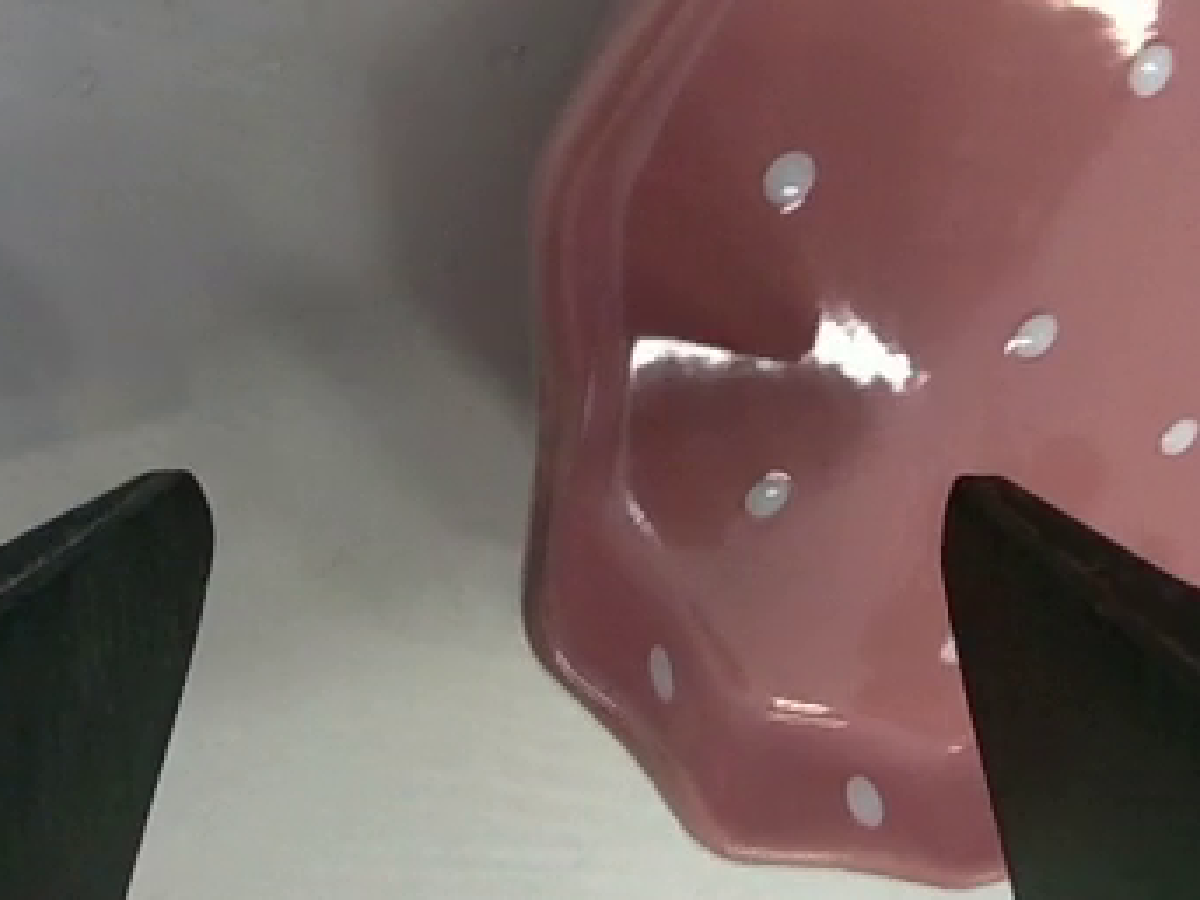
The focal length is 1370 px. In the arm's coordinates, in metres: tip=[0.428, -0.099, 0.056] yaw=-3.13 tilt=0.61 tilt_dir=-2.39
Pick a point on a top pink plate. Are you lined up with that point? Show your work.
Top pink plate: at (1166, 183)
Spot straight below the gripper: (576, 500)
Offset right in the image ≈ 0.075 m
Offset up in the image ≈ 0.025 m
Image right, in the arm's axes = (cos(yaw), sin(yaw)) = (cos(-3.13), sin(-3.13)) = (-1.000, -0.012)
Image up, in the arm's axes = (-sin(yaw), cos(yaw)) = (0.012, -1.000)
Move = offset right × image right + offset up × image up = 0.075 × (-1.000, -0.012) + 0.025 × (0.012, -1.000) = (-0.075, -0.026) m
New position = tip + move = (0.428, -0.099) + (-0.075, -0.026) = (0.353, -0.125) m
Distance to move = √((-0.075)² + (-0.026)²) = 0.079 m
Lined up (within 0.02 m)? 0.079 ≥ 0.02, so no
